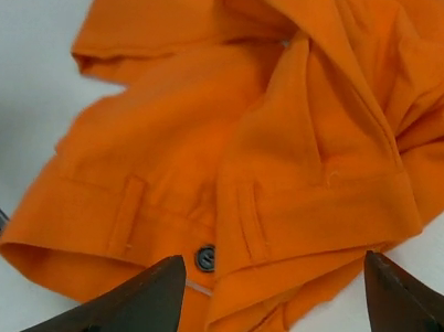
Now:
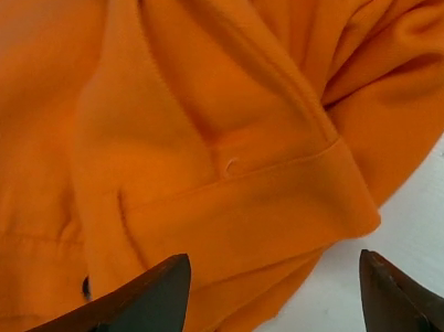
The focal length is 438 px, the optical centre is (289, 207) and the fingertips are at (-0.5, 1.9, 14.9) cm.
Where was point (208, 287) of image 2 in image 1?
[299, 257]
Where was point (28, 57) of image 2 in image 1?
[201, 92]
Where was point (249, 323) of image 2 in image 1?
[310, 302]
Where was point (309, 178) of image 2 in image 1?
[381, 193]
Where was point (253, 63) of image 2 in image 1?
[361, 114]
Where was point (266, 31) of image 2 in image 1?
[372, 96]
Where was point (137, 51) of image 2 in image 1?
[298, 96]
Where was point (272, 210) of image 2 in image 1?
[353, 211]
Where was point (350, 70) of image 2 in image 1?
[409, 133]
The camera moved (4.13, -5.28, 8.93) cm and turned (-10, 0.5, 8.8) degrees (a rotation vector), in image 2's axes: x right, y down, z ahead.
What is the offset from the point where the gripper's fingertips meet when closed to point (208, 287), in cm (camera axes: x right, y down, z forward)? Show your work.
In image 1: (299, 257)
Lens distortion: small
Without the rotation = (299, 257) rotated by (10, -0.5, -8.8) degrees = (297, 179)
Parallax in y = 179 - 287 = -108 px
Pixels from centre = 179 - 207 = -28 px
Depth = (focal length · move down - pixels from centre · move ahead) / parallax = (438 · (-5.28) - (-28) · 8.93) / (-108) = (-2312.64 - (-250.04)) / (-108) = -2062.6 / (-108) = 19.1 cm
Right of the camera = (x - centre x) · depth / focal length = (208 - 289) · 19.1 / 438 = -3.5 cm
Down from the camera = (y - centre y) · depth / focal length = (287 - 207) · 19.1 / 438 = 3.5 cm
From the fingertips = (right, down, depth) - fingertips = (-3.5, 3.5, 19.1) - (-0.5, 1.9, 14.9) = (-3.0, 1.6, 4.2) cm
Would the fingertips close on that exact spot? no
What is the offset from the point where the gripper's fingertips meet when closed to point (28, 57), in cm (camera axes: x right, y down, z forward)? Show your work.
In image 1: (201, 92)
Lens distortion: small
Without the rotation = (201, 92) rotated by (10, -0.5, -8.8) degrees = (168, 22)
Parallax in x = 168 - 28 = 140 px
Pixels from centre = 168 - 289 = -121 px
Depth = (focal length · move right - pixels from centre · move ahead) / parallax = (438 · 4.13 - (-121) · 8.93) / 140 = (1808.94 - (-1080.53)) / 140 = 2889.47 / 140 = 20.6 cm
Right of the camera ≈ -12.5 cm
Down from the camera ≈ -7.1 cm
From the fingertips = (right, down, depth) - fingertips = (-12.5, -7.1, 20.6) - (-0.5, 1.9, 14.9) = (-12.0, -9.0, 5.7) cm
Would the fingertips close on that exact spot? no
